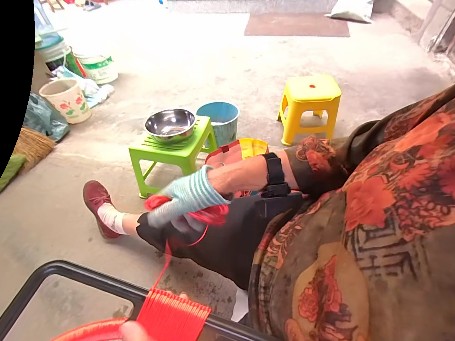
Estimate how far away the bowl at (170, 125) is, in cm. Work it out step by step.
Edge pixels: (144, 127), (196, 121)
Actual span ≈ 21.1 cm
Apparent span = √((196 - 144)² + (127 - 121)²) = 52 px
Focal length ≈ 220 px
Depth = focal length × actual span / apparent span = 220 × 21.1 / 52 = 89.3 cm
